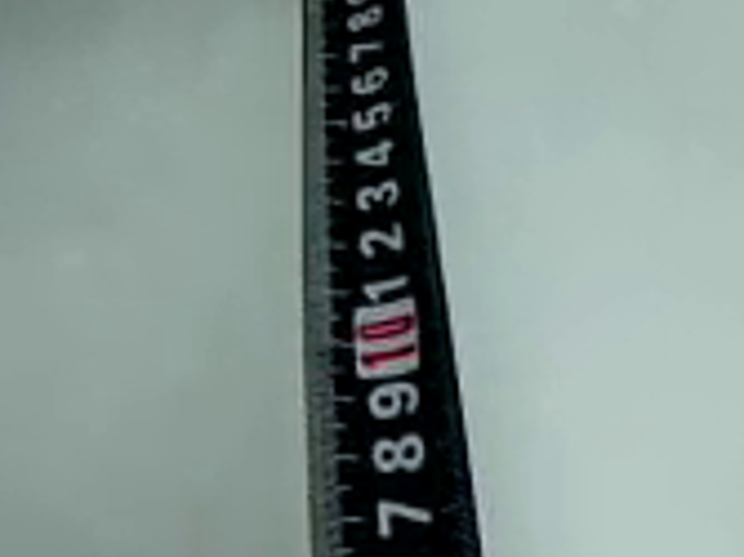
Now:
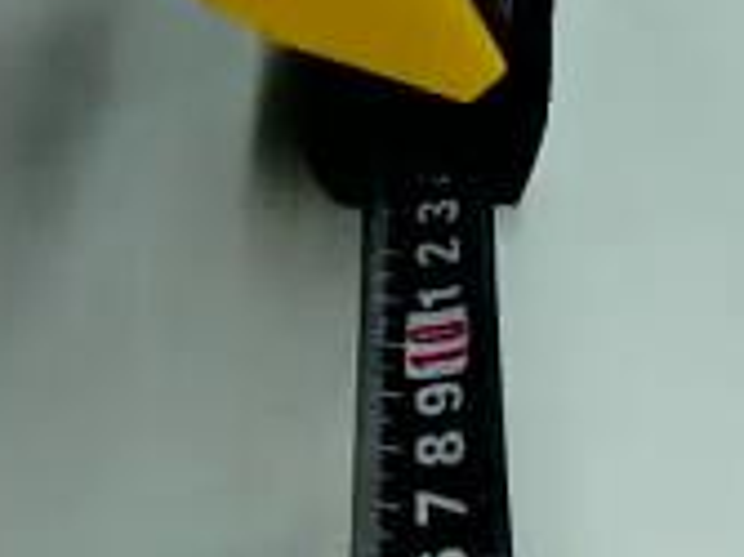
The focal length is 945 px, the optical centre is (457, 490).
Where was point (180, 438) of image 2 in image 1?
[151, 46]
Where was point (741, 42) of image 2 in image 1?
out of view
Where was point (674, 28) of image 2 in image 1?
out of view
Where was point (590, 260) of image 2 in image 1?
out of view
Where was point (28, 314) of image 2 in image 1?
out of view
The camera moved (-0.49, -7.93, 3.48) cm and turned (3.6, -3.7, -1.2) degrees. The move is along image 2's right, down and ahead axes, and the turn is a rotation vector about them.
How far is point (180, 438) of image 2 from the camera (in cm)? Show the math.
In image 1: (151, 46)
Lens distortion: too large to triangulate
Depth: about 16.1 cm
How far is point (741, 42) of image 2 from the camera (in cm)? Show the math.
In image 1: out of view, so can't triangulate
Depth: about 20.4 cm
